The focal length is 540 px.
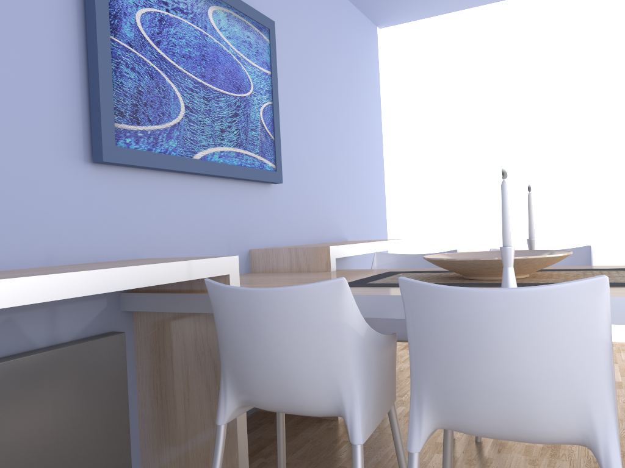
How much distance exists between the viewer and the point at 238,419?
188 centimetres

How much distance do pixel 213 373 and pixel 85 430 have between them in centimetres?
44

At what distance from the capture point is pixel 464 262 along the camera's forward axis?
173 centimetres

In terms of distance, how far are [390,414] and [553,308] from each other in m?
0.73

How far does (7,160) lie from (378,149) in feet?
11.1

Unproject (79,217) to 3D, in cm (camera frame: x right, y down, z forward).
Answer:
(-81, -6, 188)

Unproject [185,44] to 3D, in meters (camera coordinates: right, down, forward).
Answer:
(-0.54, -0.81, 2.32)

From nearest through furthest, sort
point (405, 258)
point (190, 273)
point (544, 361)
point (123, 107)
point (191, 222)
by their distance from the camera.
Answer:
point (544, 361) → point (190, 273) → point (123, 107) → point (191, 222) → point (405, 258)

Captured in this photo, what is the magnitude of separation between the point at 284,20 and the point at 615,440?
2.85 m

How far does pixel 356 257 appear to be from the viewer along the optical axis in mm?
4092

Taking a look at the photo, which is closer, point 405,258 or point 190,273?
point 190,273

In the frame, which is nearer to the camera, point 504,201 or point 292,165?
point 504,201

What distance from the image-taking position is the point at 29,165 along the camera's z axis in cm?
172

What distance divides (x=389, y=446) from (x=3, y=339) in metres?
1.51

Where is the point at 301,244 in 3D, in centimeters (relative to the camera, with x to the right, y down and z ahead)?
(-7, 6, 333)

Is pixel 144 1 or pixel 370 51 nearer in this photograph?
pixel 144 1

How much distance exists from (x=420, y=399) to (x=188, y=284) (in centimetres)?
99

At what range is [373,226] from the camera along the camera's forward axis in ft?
14.6

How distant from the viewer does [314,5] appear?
11.9 ft

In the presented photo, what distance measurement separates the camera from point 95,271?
1.36 m

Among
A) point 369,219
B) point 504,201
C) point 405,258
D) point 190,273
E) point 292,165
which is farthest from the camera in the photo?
point 369,219

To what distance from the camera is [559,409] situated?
1142 mm

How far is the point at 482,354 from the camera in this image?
1166 mm
